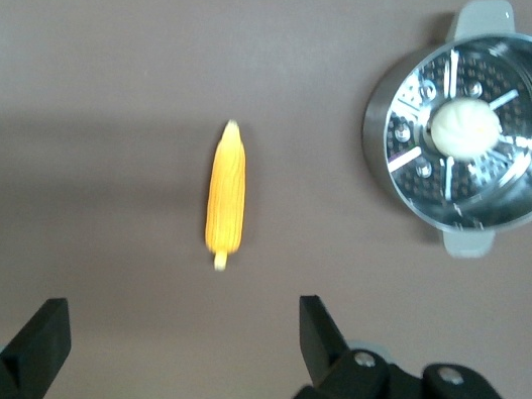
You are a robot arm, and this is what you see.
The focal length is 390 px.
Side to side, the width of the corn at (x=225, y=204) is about 46 millimeters.
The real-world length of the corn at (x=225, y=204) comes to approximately 216 millimeters.
